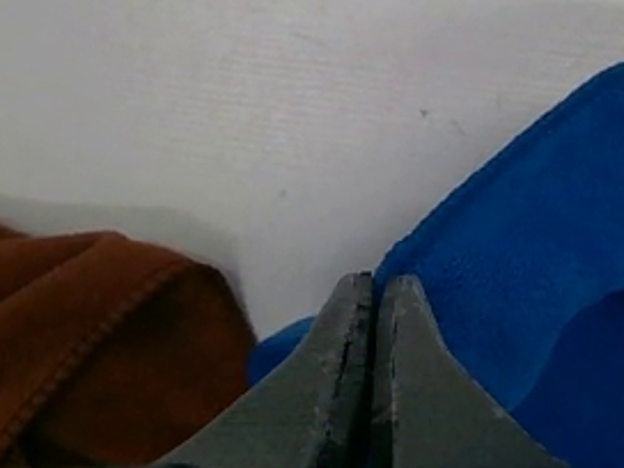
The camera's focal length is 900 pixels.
<question>Does the gap between the lens and pixel <565, 17> exceed 14 centimetres?</question>
<answer>Yes</answer>
<question>What's nearer the camera in this picture, pixel <407, 175> or pixel <602, 297>?</question>
<answer>Between pixel <407, 175> and pixel <602, 297>, the one that comes first in depth is pixel <602, 297>.</answer>
<question>How much distance separates the camera from pixel <141, 147> (cm)?</question>
<answer>The camera is separated from pixel <141, 147> by 32.0 centimetres.</answer>
<question>If I drew a straight line from pixel <398, 115> to pixel <35, 136>, how long would it be (cm)?</question>
<answer>From pixel <398, 115> to pixel <35, 136> it is 12.7 centimetres.</answer>
<question>59 centimetres — is pixel <398, 115> closer than that to the camera?</question>
<answer>Yes</answer>
